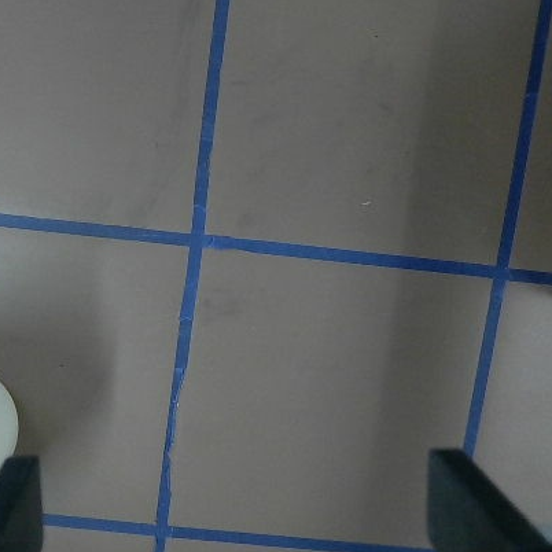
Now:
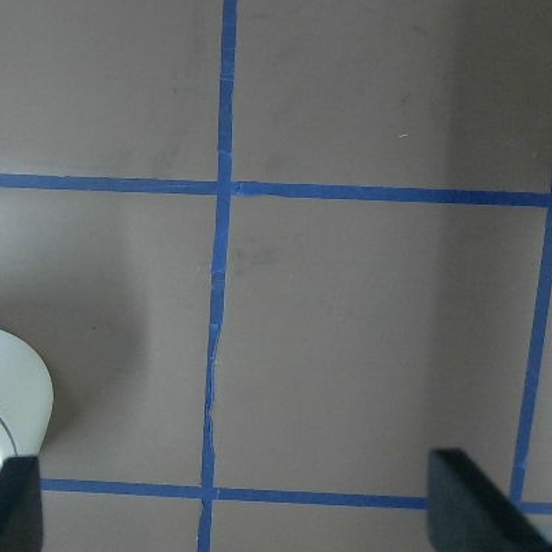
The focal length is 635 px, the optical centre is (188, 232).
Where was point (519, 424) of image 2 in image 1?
hidden
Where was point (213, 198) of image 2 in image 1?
[186, 249]
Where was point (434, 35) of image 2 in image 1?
[400, 113]
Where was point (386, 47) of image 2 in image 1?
[355, 121]
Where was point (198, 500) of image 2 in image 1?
[152, 537]
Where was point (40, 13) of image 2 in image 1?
[33, 63]
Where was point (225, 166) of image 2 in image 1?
[199, 220]
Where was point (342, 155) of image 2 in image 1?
[309, 218]
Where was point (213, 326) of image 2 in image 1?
[177, 370]
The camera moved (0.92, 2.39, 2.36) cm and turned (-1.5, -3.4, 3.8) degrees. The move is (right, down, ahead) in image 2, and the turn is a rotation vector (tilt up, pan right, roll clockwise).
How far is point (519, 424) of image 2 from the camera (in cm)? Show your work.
In image 1: hidden, so can't triangulate
Depth ≈ 47.6 cm
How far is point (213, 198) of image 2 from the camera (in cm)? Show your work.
In image 1: (186, 249)
Lens distortion: small
Without the rotation = (186, 249) rotated by (1.5, 3.4, -3.8) degrees = (224, 231)
Disparity in y = 231 − 198 = 33 px
Pixels from centre = 231 − 232 = -1 px
Depth = (focal length × move down − pixels from centre × move ahead) / disparity = (635 × 2.39 − (-1) × 2.36) / 33 = (1517.65 − (-2.36)) / 33 = 1520.01 / 33 = 46.1 cm
